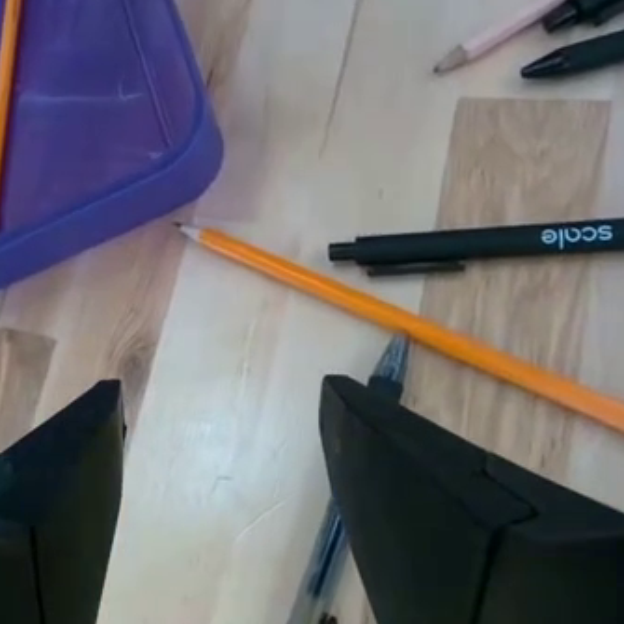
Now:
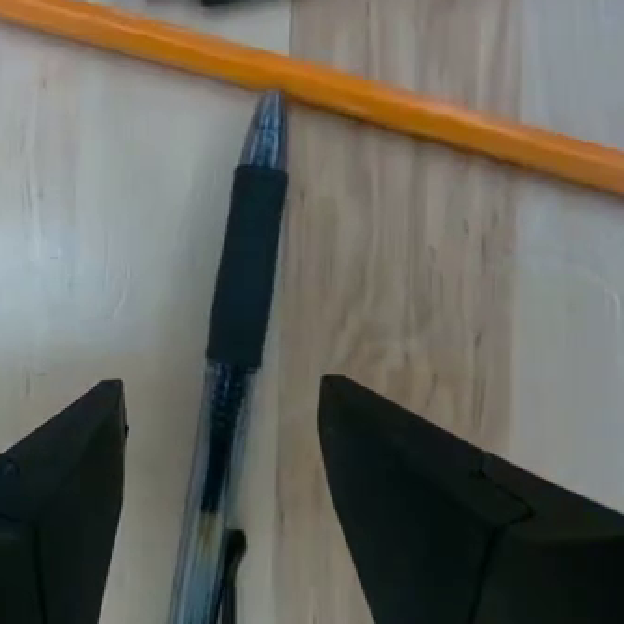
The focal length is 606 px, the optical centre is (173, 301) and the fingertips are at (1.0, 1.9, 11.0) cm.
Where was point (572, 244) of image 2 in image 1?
[615, 477]
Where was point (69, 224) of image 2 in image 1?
[262, 389]
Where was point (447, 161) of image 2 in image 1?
[521, 399]
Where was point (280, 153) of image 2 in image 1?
[400, 372]
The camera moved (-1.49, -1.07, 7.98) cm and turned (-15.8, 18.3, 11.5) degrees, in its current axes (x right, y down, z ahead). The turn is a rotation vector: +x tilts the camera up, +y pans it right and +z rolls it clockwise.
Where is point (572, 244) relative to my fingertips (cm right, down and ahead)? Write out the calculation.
In image 1: (615, 477)
Lens distortion: small
Without the rotation = (615, 477) rotated by (15.8, -18.3, -11.5) degrees = (368, 234)
Shift in x = 368 − 572 = -204 px
Pixels from centre = 368 − 173 = 195 px
Depth = (focal length × move right − pixels from centre × move ahead) ÷ shift = (606 × (-1.49) − 195 × 7.98) ÷ (-204) = (-902.94 − 1556.1) ÷ (-204) = -2459.04 ÷ (-204) = 12.1 cm
Right of the camera = (x − centre x) × depth ÷ focal length = (572 − 173) × 12.1 ÷ 606 = 8.0 cm
Down from the camera = (y − centre y) × depth ÷ focal length = (244 − 301) × 12.1 ÷ 606 = -1.1 cm
Offset = (right, down, depth) − fingertips = (8.0, -1.1, 12.1) − (1.0, 1.9, 11.0) = (7.0, -3.0, 1.1) cm
If I closed now, would that point be between the fingertips? no
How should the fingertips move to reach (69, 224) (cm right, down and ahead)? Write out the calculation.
In image 1: (262, 389)
Lens distortion: small
Without the rotation = (262, 389) rotated by (15.8, -18.3, -11.5) degrees = (66, 221)
Shift in x = 66 − 69 = -3 px, too small to triangulate
Depth ≈ 12.9 cm
Right of the camera = (x − centre x) × depth ÷ focal length = (69 − 173) × 12.9 ÷ 606 = -2.2 cm
Down from the camera = (y − centre y) × depth ÷ focal length = (224 − 301) × 12.9 ÷ 606 = -1.6 cm
Offset = (right, down, depth) − fingertips = (-2.2, -1.6, 12.9) − (1.0, 1.9, 11.0) = (-3.2, -3.5, 1.9) cm
If I closed now, would that point be between the fingertips? no
